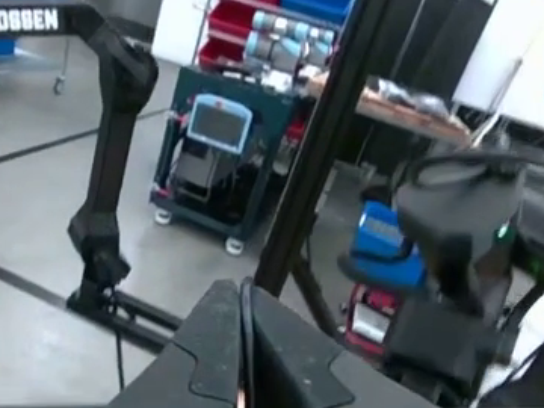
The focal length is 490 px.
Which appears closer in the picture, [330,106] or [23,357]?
[330,106]

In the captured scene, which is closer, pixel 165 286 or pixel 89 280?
pixel 89 280

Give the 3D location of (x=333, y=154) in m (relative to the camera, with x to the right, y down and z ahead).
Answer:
(0.067, -0.055, 0.577)

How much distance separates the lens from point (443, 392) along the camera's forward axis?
0.300m

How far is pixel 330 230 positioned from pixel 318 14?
1.943 m

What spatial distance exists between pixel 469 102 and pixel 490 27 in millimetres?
610

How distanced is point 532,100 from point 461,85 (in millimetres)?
565

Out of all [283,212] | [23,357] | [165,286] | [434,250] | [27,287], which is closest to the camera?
[434,250]

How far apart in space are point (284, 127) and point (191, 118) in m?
0.461

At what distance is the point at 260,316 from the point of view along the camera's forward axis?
8.7 centimetres

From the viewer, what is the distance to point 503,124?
4658 mm

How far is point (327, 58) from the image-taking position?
3229 millimetres

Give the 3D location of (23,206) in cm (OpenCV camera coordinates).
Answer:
(-130.6, 1.0, 240.4)

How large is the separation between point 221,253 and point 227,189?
40.1 cm

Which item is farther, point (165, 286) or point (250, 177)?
point (250, 177)

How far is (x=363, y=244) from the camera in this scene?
208.3cm

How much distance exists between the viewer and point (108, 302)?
28.56 inches

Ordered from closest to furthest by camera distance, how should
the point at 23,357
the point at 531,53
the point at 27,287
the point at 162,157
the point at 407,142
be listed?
the point at 23,357, the point at 27,287, the point at 162,157, the point at 407,142, the point at 531,53

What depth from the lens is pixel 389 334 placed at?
1.048 ft

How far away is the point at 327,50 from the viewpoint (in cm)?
327.5

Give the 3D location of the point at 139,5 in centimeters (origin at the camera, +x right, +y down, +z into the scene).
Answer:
(-151.9, -227.7, 548.9)

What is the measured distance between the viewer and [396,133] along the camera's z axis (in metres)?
3.338

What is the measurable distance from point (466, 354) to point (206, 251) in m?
2.332
